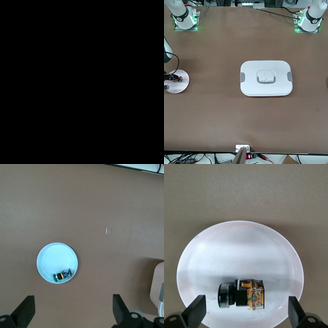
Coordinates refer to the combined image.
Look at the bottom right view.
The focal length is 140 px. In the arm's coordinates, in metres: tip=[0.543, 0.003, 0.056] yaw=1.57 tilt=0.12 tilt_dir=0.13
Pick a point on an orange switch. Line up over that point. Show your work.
Orange switch: pixel (242, 297)
Spot straight below the gripper: (249, 278)
Gap right in the image ≈ -0.011 m
Gap up in the image ≈ -0.018 m
Image right, in the arm's axes = (cos(yaw), sin(yaw)) = (cos(1.57), sin(1.57)) = (0.001, 1.000)
Image up, in the arm's axes = (-sin(yaw), cos(yaw)) = (-1.000, 0.001)
Move = gap right × image right + gap up × image up = -0.011 × (0.001, 1.000) + (-0.018) × (-1.000, 0.001) = (0.018, -0.011) m
Goal = tip + move = (0.543, 0.003) + (0.018, -0.011) = (0.561, -0.008) m
Length of the move = √(0.018² + (-0.011)²) = 0.021 m
Lined up before moving (within 0.02 m)? 0.021 ≥ 0.02, so no
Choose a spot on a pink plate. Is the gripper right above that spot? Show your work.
Pink plate: pixel (239, 247)
Spot straight below the gripper: (249, 278)
Gap right in the image ≈ -0.014 m
Gap up in the image ≈ 0.048 m
Image right, in the arm's axes = (cos(yaw), sin(yaw)) = (cos(1.57), sin(1.57)) = (0.001, 1.000)
Image up, in the arm's axes = (-sin(yaw), cos(yaw)) = (-1.000, 0.001)
Move = gap right × image right + gap up × image up = -0.014 × (0.001, 1.000) + 0.048 × (-1.000, 0.001) = (-0.048, -0.014) m
Goal = tip + move = (0.543, 0.003) + (-0.048, -0.014) = (0.495, -0.011) m
Length of the move = √((-0.048)² + (-0.014)²) = 0.050 m
Lined up (within 0.02 m)? 0.050 ≥ 0.02, so no
